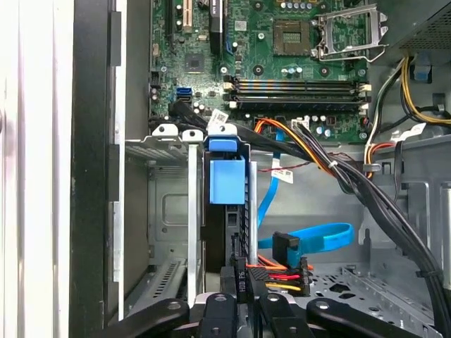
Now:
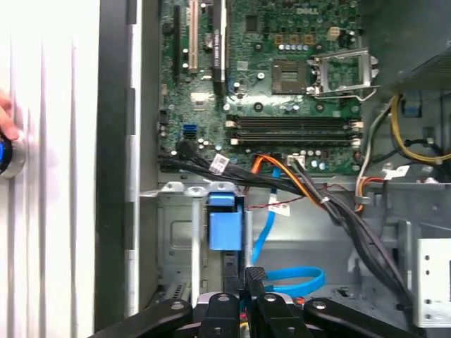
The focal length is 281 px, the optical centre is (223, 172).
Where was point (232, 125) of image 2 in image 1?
[230, 87]
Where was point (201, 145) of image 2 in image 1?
[197, 109]
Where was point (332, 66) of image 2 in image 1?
[337, 27]
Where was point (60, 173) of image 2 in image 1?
[40, 143]
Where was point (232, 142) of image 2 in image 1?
[231, 105]
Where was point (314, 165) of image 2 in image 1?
[319, 131]
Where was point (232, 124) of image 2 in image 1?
[230, 86]
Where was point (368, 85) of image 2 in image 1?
[377, 44]
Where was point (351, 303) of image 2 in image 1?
[360, 281]
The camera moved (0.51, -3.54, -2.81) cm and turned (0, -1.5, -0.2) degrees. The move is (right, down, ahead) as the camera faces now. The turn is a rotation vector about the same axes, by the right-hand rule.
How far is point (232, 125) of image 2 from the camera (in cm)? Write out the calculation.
In image 1: (230, 87)
Lens distortion: small
Without the rotation = (230, 87) rotated by (0, 1.5, 0.2) degrees = (238, 87)
Parallax in y = 87 − 125 = -38 px
Pixels from centre = 87 − 172 = -85 px
Depth = (focal length × move down − pixels from centre × move ahead) / parallax = (281 × (-3.54) − (-85) × (-2.81)) / (-38) = (-994.74 − 238.85) / (-38) = -1233.59 / (-38) = 32.5 cm
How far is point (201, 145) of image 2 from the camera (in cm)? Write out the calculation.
In image 1: (197, 109)
Lens distortion: small
Without the rotation = (197, 109) rotated by (0, 1.5, 0.2) degrees = (205, 109)
Parallax in y = 109 − 145 = -36 px
Pixels from centre = 109 − 172 = -63 px
Depth = (focal length × move down − pixels from centre × move ahead) / parallax = (281 × (-3.54) − (-63) × (-2.81)) / (-36) = (-994.74 − 177.03) / (-36) = -1171.77 / (-36) = 32.5 cm
